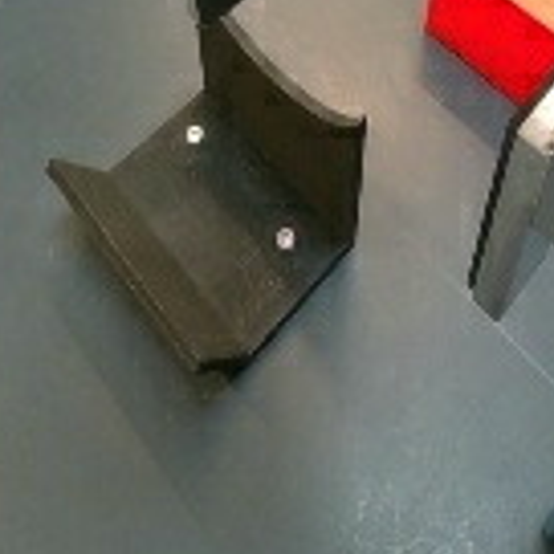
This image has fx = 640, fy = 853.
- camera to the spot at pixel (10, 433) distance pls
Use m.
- about 0.308 metres
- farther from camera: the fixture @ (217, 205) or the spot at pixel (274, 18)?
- the spot at pixel (274, 18)
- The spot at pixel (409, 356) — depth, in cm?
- about 31.5 centimetres
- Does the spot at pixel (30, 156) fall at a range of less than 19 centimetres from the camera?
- no
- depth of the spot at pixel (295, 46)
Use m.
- about 0.408 metres
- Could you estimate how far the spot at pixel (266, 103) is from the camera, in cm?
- about 33.2 centimetres
